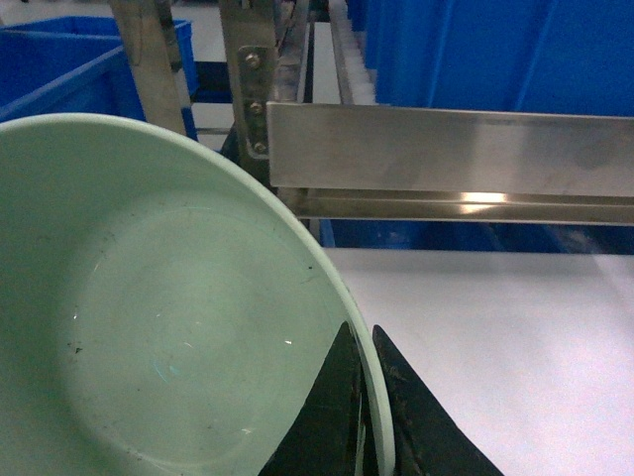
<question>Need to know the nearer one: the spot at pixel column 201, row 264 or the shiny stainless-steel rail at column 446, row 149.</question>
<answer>spot at pixel column 201, row 264</answer>
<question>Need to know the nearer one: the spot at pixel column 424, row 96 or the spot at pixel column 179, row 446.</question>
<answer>spot at pixel column 179, row 446</answer>
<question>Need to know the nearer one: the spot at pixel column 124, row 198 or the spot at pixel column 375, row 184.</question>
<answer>spot at pixel column 124, row 198</answer>
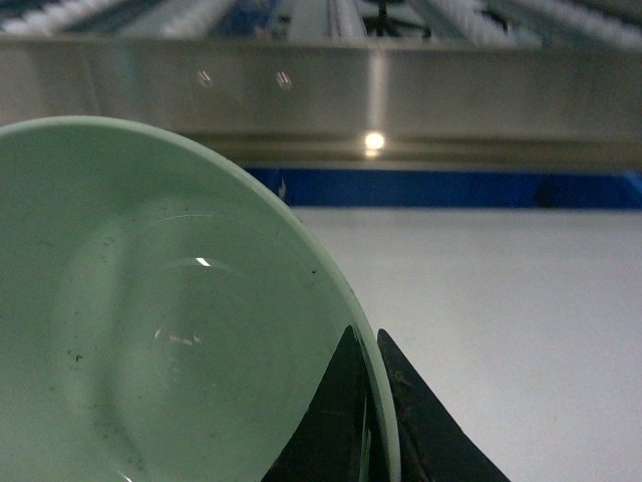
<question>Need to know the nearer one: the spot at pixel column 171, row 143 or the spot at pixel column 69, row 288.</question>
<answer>spot at pixel column 171, row 143</answer>
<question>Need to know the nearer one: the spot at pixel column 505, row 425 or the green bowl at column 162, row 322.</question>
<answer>green bowl at column 162, row 322</answer>
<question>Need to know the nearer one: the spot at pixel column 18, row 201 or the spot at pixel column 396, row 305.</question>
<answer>spot at pixel column 18, row 201</answer>
